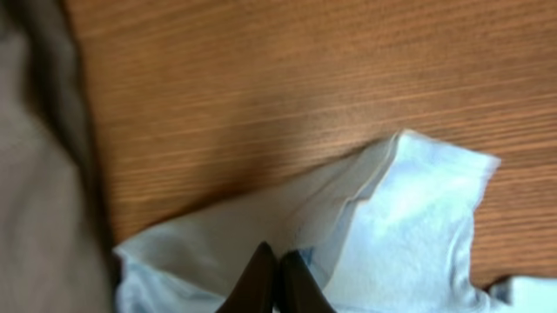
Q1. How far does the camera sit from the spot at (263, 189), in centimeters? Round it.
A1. 19 centimeters or so.

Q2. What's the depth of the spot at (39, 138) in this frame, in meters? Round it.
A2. Around 0.14 meters.

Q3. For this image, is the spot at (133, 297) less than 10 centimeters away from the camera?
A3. No.

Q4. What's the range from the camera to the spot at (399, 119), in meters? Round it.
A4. The depth is 0.19 meters.

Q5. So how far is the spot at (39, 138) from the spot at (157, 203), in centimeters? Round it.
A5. ~7 centimeters

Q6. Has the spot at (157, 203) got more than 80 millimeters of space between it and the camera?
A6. Yes.

